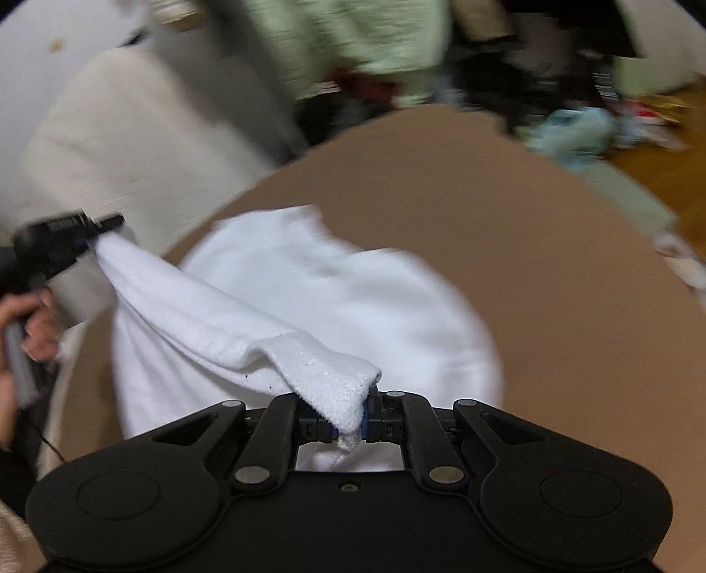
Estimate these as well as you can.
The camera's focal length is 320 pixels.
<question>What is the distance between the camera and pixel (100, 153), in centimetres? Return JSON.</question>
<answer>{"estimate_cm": 62.0}</answer>
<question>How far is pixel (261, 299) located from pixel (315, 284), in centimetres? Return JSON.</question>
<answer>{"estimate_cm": 6.0}</answer>
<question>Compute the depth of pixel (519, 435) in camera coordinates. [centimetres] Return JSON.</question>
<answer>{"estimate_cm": 7.3}</answer>
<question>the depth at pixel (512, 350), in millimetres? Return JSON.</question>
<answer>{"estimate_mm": 187}</answer>
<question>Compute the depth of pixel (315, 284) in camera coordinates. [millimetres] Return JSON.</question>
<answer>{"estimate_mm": 288}</answer>
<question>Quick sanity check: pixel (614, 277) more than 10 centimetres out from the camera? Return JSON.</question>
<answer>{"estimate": true}</answer>
